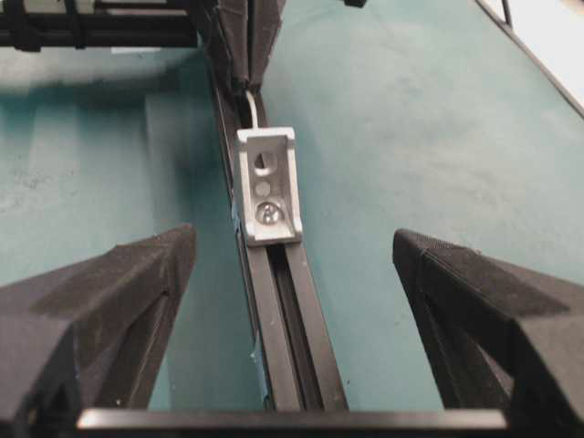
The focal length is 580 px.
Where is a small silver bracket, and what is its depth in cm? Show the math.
Pixel: (266, 182)
Edge pixels: (261, 128), (271, 243)
Size in pixels = √((271 - 261)² + (243 - 128)²) = 115 px
Physical size ≈ 3.8 cm
Distance from the camera = focal length · physical size / size in pixels = 580 · 3.8 / 115 = 19.2 cm
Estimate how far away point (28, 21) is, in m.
0.29
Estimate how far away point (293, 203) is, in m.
0.19
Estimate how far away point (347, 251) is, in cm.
23.9
